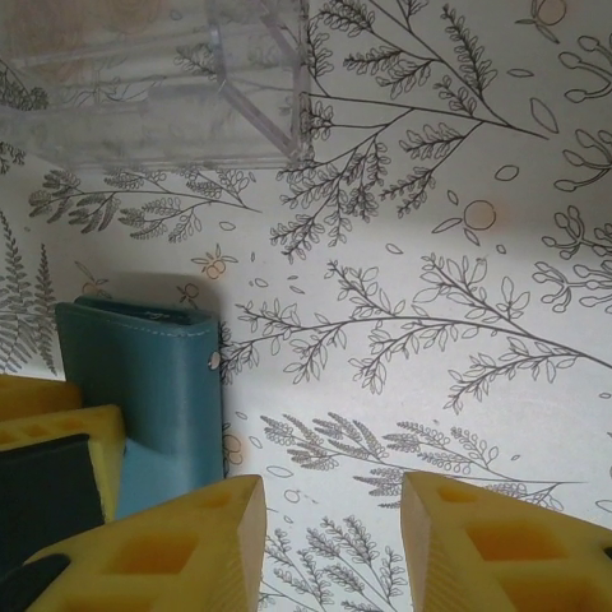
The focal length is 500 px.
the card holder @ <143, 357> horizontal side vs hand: left
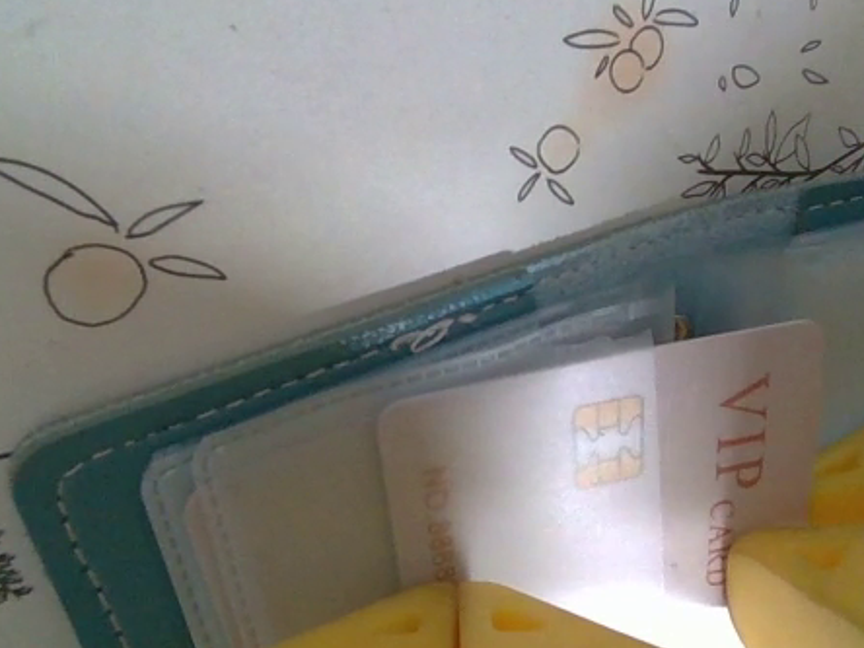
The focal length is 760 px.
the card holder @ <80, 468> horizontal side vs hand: left
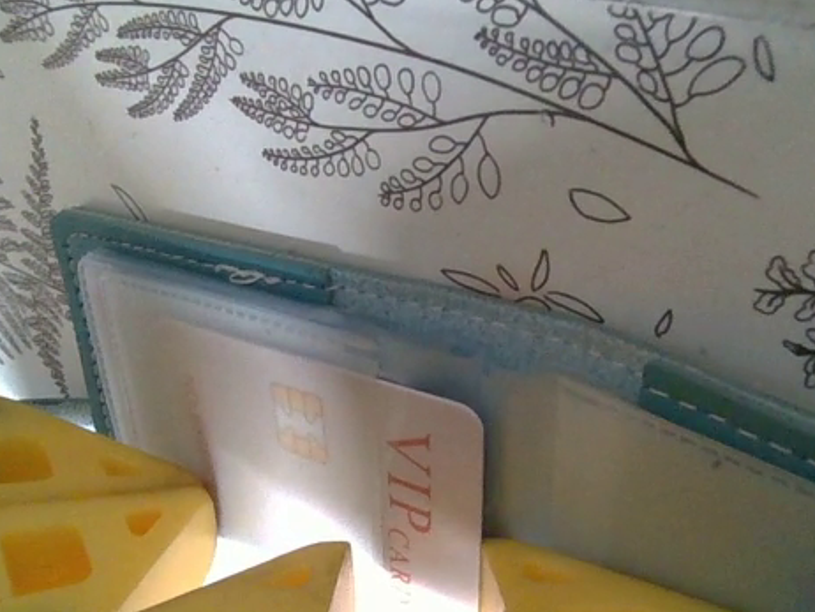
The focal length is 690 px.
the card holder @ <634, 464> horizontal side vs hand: right
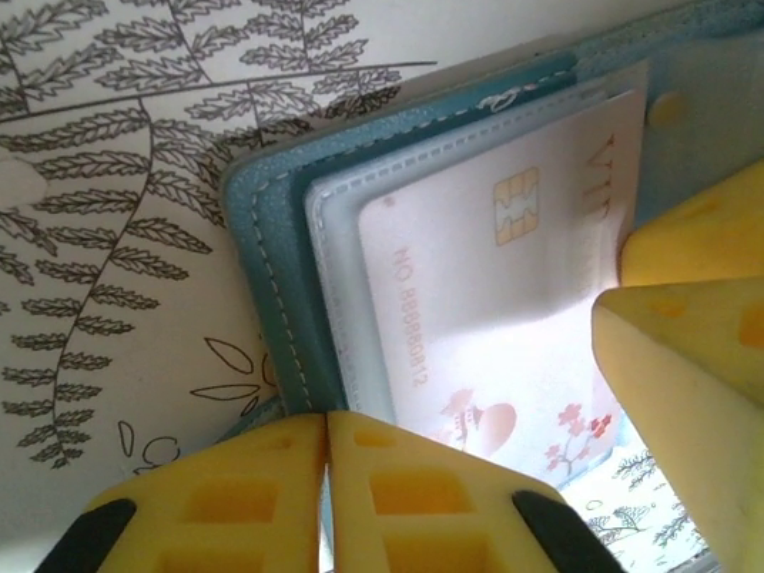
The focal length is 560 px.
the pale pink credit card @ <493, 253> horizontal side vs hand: right
